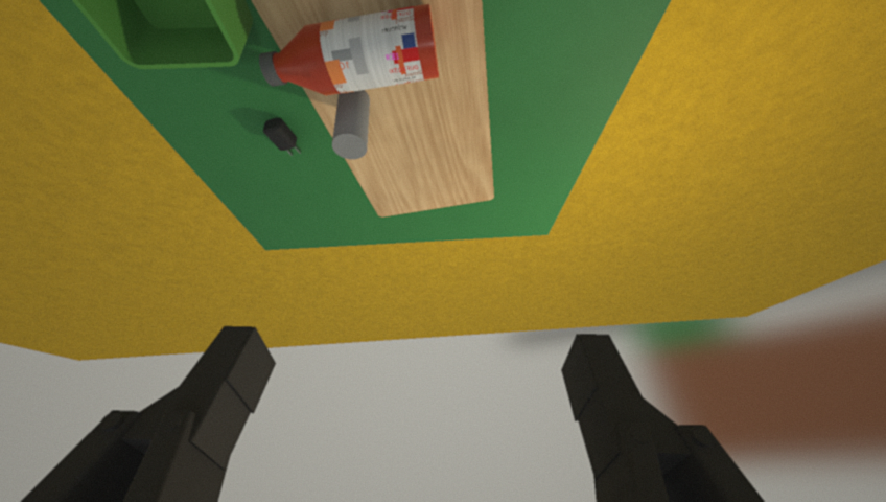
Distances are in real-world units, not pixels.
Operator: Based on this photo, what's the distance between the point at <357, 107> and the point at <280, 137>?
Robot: 12 cm.
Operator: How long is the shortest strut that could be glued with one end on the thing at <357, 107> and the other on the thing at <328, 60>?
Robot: 2 cm.
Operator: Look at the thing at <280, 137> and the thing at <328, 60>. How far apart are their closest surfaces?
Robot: 7 cm.
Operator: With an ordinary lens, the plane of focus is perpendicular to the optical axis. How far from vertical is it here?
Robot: 29°.
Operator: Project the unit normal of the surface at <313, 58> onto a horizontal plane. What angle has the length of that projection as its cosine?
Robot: 54°.
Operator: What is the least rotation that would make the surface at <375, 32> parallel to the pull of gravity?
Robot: 32°.
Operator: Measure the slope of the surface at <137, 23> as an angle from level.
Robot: 90°.
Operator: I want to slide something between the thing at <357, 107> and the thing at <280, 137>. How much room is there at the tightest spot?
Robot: 8 cm.
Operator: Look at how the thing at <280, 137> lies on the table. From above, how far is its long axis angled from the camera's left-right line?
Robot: 76°.
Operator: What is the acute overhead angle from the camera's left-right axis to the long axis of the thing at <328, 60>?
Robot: 7°.
